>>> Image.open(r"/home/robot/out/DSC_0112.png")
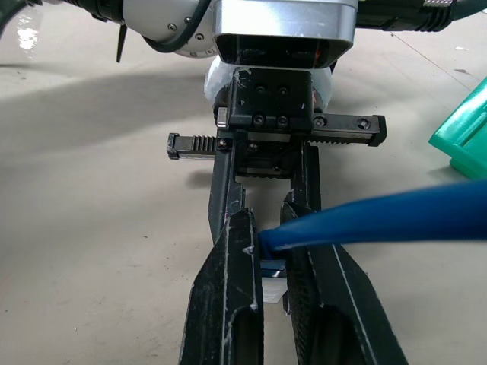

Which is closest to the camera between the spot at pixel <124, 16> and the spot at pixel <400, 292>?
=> The spot at pixel <400, 292>
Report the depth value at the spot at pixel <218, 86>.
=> Roughly 139 mm
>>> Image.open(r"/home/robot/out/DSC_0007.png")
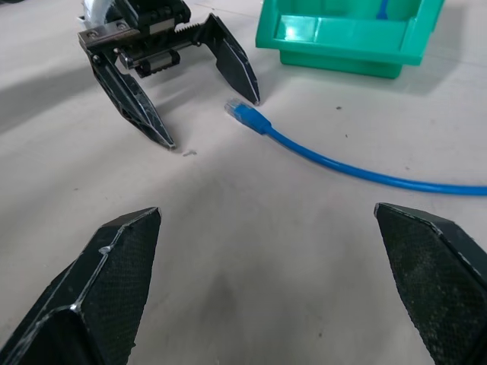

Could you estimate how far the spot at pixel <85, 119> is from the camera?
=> Roughly 225 mm
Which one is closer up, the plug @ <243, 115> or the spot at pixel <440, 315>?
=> The spot at pixel <440, 315>
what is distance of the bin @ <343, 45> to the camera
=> Roughly 211 mm
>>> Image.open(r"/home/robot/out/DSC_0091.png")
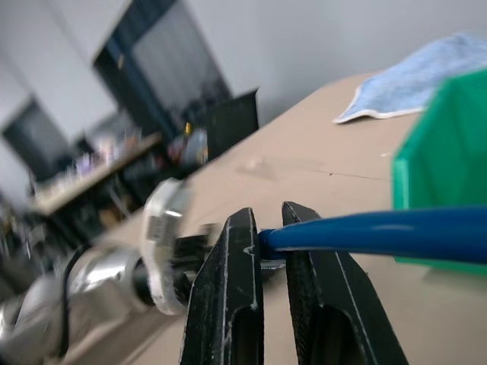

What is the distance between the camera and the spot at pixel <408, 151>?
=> Roughly 181 mm
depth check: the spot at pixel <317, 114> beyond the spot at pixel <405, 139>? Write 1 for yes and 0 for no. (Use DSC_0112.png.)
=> 0
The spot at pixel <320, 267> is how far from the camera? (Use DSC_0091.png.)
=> Roughly 65 mm
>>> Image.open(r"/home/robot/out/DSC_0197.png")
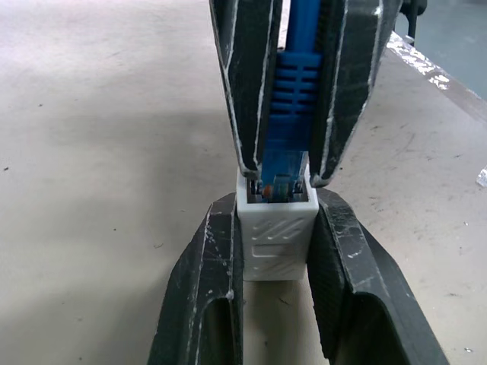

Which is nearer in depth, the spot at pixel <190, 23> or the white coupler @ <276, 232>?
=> The white coupler @ <276, 232>
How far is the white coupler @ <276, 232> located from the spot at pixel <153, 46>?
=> Roughly 168 mm
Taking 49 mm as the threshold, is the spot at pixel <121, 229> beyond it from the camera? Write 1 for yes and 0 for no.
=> 1
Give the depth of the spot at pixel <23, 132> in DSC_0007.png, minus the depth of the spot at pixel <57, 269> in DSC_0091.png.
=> -56 mm
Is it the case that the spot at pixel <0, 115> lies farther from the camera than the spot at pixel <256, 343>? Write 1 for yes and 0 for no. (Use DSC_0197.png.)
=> 1
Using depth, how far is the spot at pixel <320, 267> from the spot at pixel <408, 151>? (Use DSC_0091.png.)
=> Roughly 148 mm
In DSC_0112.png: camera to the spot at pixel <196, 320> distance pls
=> Roughly 58 mm
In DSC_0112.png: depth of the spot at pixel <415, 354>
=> Roughly 114 mm
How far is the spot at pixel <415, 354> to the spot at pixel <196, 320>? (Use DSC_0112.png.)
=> Roughly 103 mm
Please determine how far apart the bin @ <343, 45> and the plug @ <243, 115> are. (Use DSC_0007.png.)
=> Roughly 89 mm
